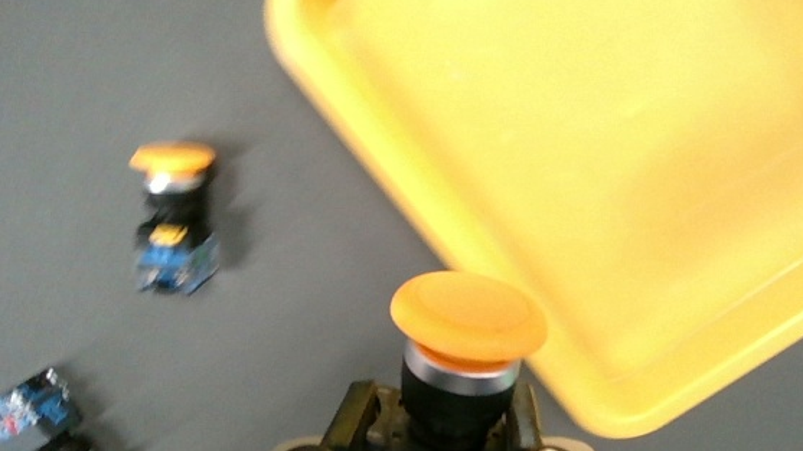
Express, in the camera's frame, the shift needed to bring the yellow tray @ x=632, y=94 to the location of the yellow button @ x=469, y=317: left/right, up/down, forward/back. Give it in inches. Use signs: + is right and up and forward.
[-3.7, -3.8, -6.9]
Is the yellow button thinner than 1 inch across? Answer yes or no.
No
